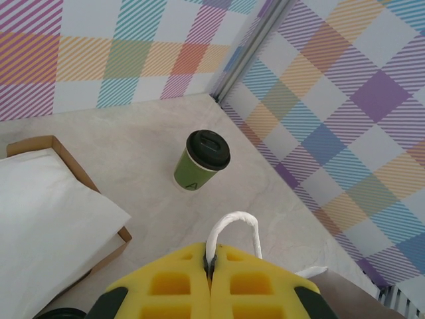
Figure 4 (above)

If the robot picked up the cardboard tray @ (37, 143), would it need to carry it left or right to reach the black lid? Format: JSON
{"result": "right"}
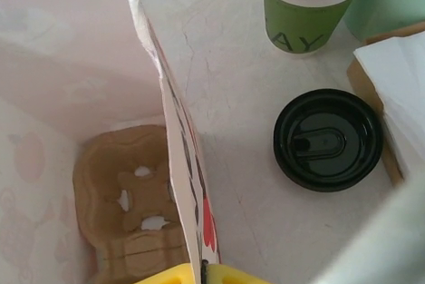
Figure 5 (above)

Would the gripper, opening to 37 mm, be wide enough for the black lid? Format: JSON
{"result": false}
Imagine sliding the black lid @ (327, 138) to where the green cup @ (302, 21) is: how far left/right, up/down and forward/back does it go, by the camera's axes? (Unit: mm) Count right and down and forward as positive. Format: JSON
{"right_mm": -29, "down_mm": -99, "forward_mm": -22}
